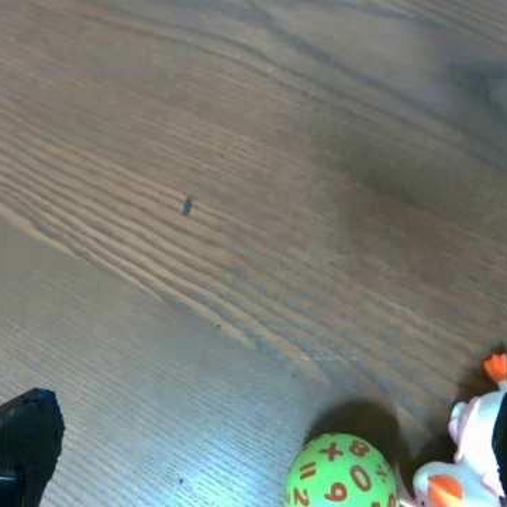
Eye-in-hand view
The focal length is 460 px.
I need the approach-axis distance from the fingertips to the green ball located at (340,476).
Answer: 101 mm
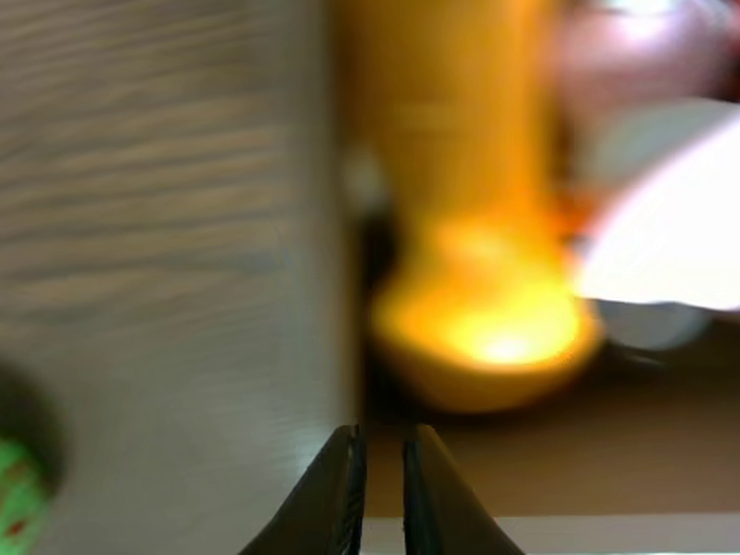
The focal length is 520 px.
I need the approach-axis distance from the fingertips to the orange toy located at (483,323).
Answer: 50 mm
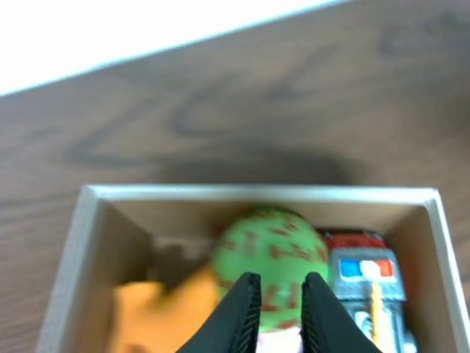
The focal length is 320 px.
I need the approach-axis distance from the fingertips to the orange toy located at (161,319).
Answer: 53 mm
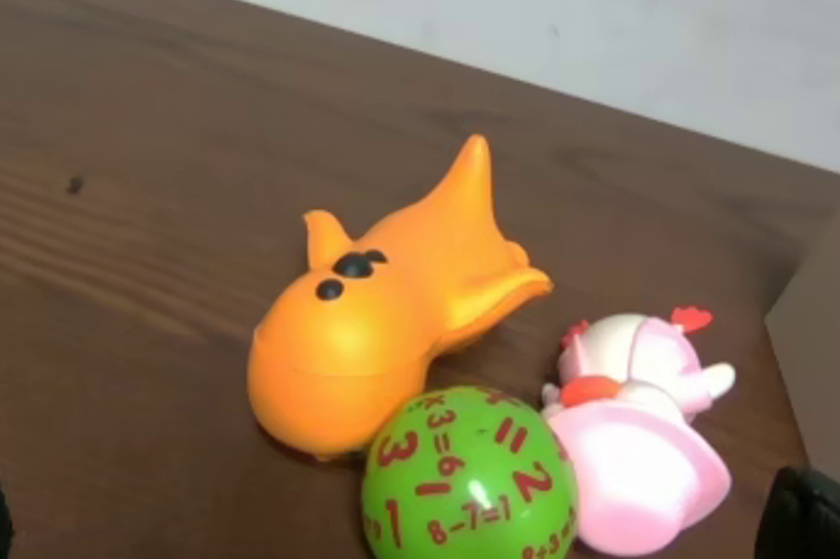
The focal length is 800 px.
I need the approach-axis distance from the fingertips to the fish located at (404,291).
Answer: 158 mm
